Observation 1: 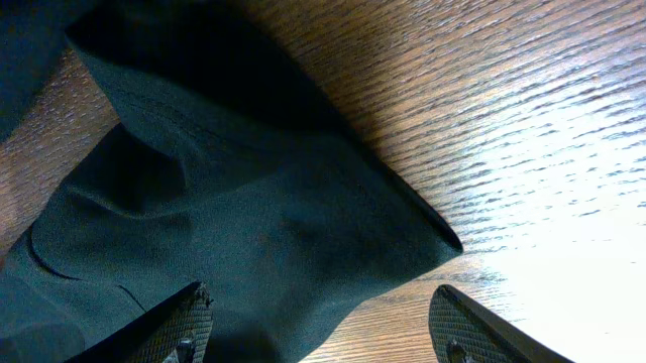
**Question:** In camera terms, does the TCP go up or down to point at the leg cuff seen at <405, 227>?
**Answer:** up

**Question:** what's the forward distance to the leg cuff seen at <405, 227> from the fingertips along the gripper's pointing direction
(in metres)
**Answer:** 0.017

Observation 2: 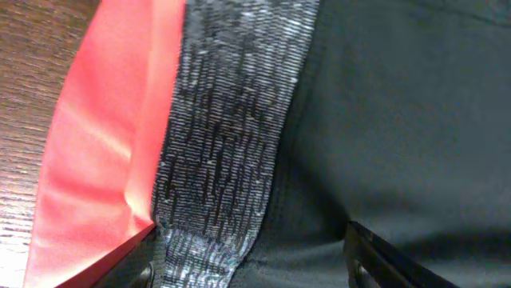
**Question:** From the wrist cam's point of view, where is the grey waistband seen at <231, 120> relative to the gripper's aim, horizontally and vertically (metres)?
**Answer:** 0.008 left and 0.038 up

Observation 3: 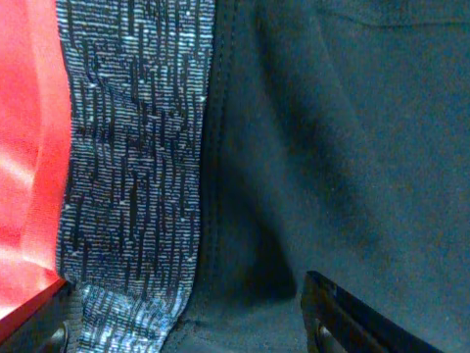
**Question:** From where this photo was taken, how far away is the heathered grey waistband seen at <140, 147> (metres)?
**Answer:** 0.096

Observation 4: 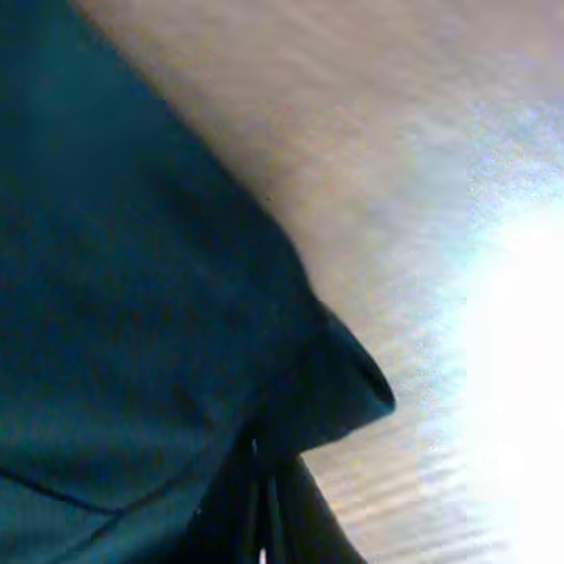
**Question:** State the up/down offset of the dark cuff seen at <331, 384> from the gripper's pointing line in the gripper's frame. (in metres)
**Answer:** 0.015 up

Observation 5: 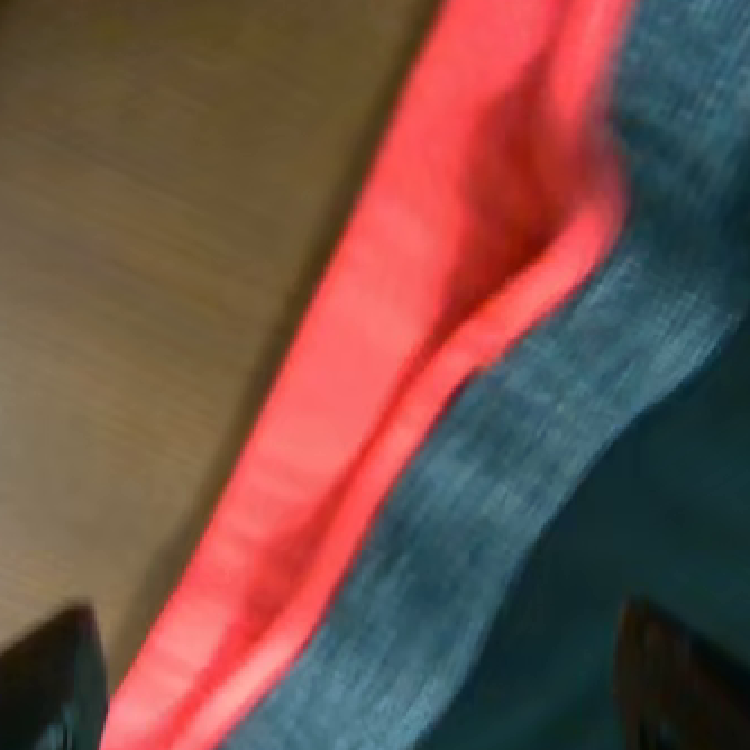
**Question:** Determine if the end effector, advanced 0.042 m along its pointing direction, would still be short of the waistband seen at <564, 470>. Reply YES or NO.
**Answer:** YES

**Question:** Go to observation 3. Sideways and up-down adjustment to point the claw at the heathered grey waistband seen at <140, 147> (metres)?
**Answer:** 0.015 left and 0.038 up

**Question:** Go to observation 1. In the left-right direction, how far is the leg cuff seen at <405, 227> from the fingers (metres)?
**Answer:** 0.027 right

